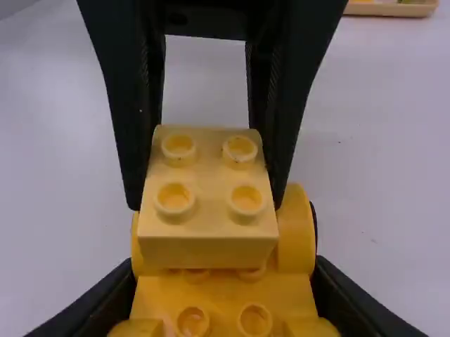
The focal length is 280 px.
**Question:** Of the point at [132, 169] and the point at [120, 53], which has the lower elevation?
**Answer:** The point at [132, 169]

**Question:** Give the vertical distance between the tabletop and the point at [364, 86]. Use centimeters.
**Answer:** 0.0 centimetres

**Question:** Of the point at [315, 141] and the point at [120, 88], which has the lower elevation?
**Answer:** The point at [315, 141]

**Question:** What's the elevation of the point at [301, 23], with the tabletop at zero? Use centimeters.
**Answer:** 8.1 centimetres

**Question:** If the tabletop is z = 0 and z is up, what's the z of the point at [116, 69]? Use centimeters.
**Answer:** 7.4 centimetres

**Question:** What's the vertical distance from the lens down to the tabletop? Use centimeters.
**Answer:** 10.5 centimetres

